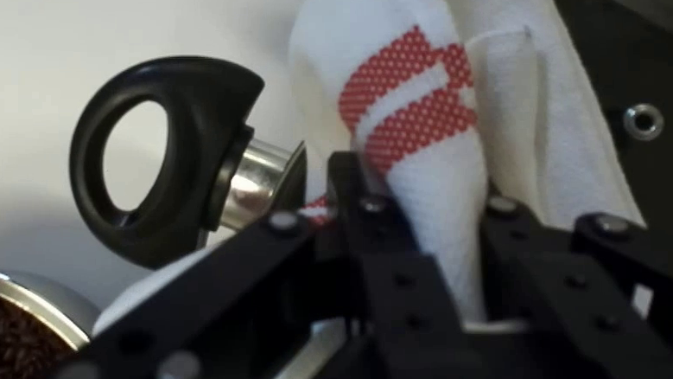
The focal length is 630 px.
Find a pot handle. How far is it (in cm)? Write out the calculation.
Location: (206, 89)
Opposite edges: (118, 252), (192, 57)
Span in pixels = √((192 − 118)² + (252 − 57)²) = 209 px
Real span ≈ 7.9 cm
Depth = focal length × real span / span in pixels = 630 × 7.9 / 209 = 23.8 cm
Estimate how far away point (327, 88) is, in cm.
14.3
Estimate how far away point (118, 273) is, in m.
0.37
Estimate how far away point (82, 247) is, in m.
0.37
